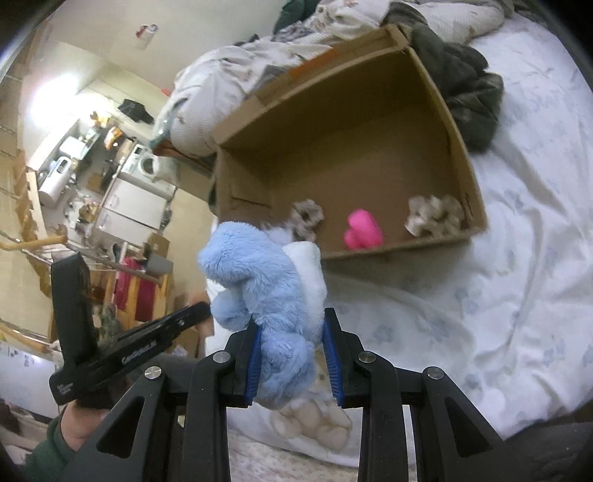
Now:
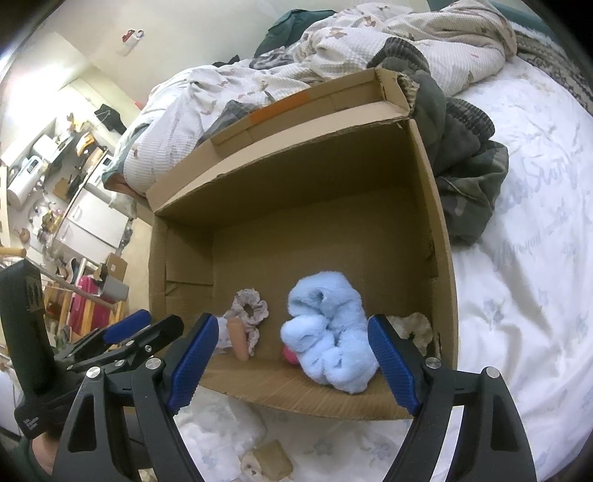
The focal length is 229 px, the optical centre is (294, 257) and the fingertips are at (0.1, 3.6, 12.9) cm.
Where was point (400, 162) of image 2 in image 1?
[412, 83]
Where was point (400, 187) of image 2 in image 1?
[418, 106]
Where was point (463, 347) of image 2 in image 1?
[493, 224]
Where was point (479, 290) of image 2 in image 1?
[499, 183]
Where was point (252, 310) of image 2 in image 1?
[308, 215]
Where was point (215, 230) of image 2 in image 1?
[269, 161]
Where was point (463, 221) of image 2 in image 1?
[474, 129]
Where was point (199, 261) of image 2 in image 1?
[257, 185]
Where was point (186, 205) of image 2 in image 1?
[248, 132]
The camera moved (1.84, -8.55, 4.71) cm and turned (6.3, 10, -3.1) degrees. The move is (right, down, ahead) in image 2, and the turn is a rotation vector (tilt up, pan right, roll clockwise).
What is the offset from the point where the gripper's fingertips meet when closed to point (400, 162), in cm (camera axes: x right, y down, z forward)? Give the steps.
In image 1: (412, 83)
Lens distortion: too large to triangulate
Depth ≈ 16.2 cm
Right of the camera ≈ 8.7 cm
Down from the camera ≈ -7.7 cm
Offset = (right, down, depth) − fingertips = (8.7, -7.7, 16.2) − (0.1, 3.6, 12.9) = (8.6, -11.3, 3.3) cm
If I closed now, would that point be between the fingertips? no
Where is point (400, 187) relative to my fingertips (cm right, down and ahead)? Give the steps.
In image 1: (418, 106)
Lens distortion: too large to triangulate
Depth ≈ 20.4 cm
Right of the camera ≈ 10.6 cm
Down from the camera ≈ -7.0 cm
Offset = (right, down, depth) − fingertips = (10.6, -7.0, 20.4) − (0.1, 3.6, 12.9) = (10.5, -10.6, 7.5) cm
If I closed now, would that point be between the fingertips? no
